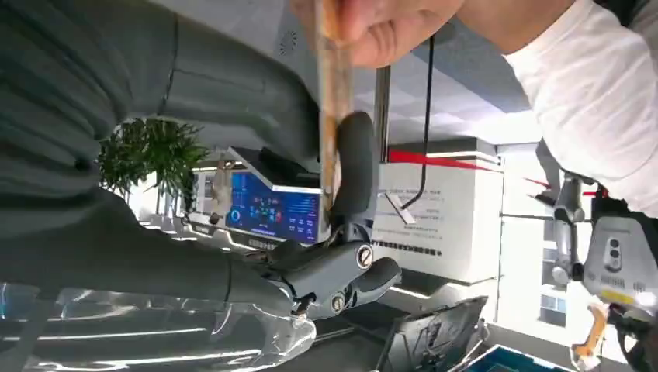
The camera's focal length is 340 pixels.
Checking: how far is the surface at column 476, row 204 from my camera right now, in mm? The surface at column 476, row 204 appears at a camera distance of 4791 millimetres.
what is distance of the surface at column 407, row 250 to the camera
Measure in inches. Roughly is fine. The surface at column 407, row 250 appears at a camera distance of 214 inches.
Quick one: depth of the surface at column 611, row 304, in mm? Relative to the camera, the surface at column 611, row 304 sits at a depth of 1336 millimetres.
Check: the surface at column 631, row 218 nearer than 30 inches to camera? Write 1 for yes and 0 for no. 0
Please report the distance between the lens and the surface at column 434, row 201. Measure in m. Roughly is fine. In this image, the depth of the surface at column 434, row 201 is roughly 5.17 metres.
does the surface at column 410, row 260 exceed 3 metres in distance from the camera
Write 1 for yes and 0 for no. 1
